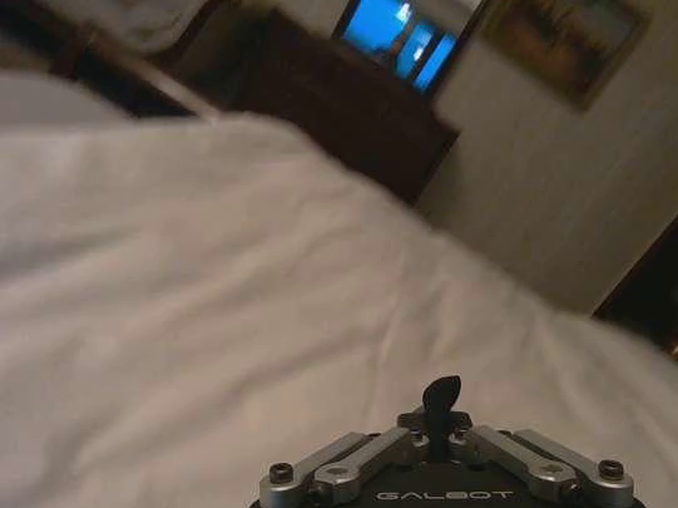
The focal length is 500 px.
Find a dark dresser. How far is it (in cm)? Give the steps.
Location: (310, 80)
Edge pixels: (251, 55), (442, 159)
Size in pixels = sqrt((442 - 251)**2 + (159 - 55)**2) = 217 px
Actual size ~ 113.1 cm
Distance = focal length * actual size / size in pixels = 500 * 113.1 / 217 = 260.6 cm
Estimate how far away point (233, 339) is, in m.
0.447
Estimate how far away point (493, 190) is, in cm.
323.9
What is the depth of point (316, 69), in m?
2.558
